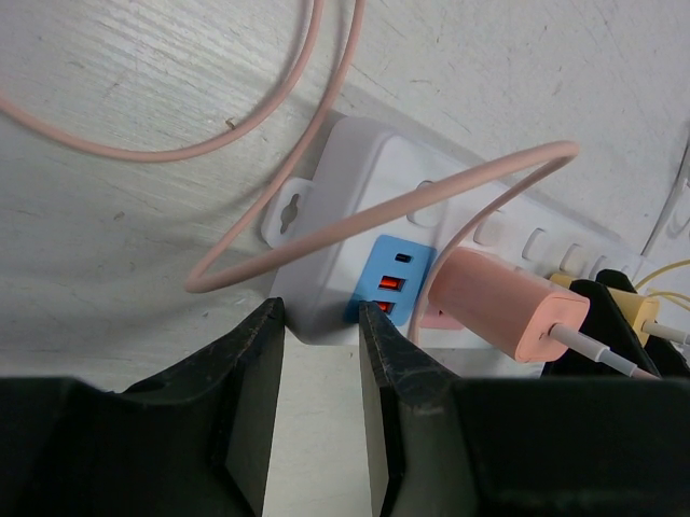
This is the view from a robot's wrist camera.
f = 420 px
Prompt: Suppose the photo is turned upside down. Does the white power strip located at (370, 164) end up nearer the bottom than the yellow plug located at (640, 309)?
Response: Yes.

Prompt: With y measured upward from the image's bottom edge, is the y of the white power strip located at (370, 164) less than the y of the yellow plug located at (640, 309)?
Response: No.

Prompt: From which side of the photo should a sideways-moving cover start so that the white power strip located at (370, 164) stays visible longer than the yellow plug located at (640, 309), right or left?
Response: Right.

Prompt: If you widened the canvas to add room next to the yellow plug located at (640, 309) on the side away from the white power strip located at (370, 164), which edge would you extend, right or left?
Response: Right.

